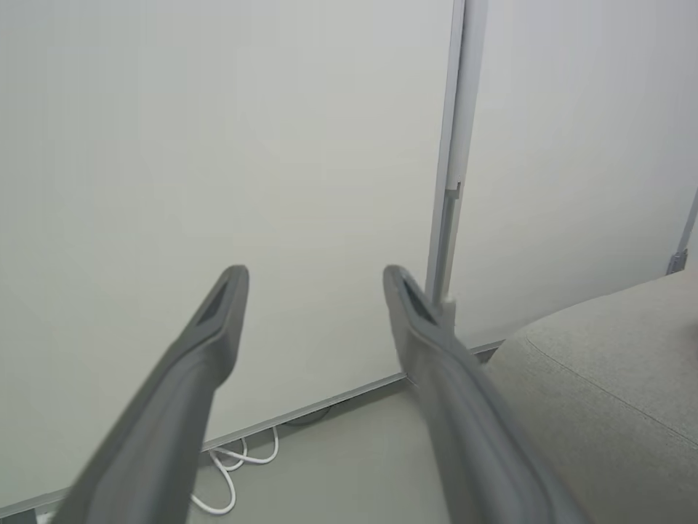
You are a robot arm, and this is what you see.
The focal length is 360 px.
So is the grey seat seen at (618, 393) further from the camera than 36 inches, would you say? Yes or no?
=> no
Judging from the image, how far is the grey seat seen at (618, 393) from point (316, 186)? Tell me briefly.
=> Somewhere around 18.5 inches.
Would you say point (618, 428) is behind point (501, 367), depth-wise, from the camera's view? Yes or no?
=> no
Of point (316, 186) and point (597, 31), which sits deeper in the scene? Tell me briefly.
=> It would be point (597, 31).
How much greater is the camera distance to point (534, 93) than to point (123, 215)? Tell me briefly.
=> 11.0 inches, approximately.
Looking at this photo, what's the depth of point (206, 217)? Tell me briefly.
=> 19.7 inches from the camera.
